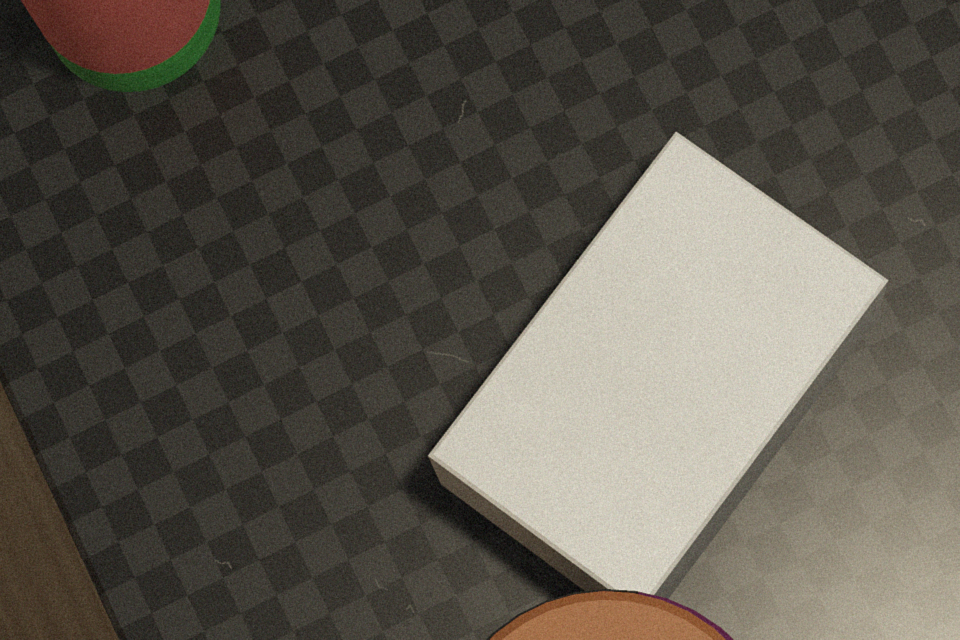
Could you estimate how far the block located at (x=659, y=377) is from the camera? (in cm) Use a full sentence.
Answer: The range from the camera to the block located at (x=659, y=377) is 66.3 centimetres.
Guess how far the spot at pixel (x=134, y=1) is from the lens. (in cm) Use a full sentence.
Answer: The depth of the spot at pixel (x=134, y=1) is 67.2 centimetres.
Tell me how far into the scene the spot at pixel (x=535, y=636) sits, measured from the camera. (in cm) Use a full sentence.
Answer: The z-distance from the camera to the spot at pixel (x=535, y=636) is 59.2 centimetres.
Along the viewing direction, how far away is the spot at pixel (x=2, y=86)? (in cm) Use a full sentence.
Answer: Seen from the camera, the spot at pixel (x=2, y=86) lies at a depth of 73.1 centimetres.
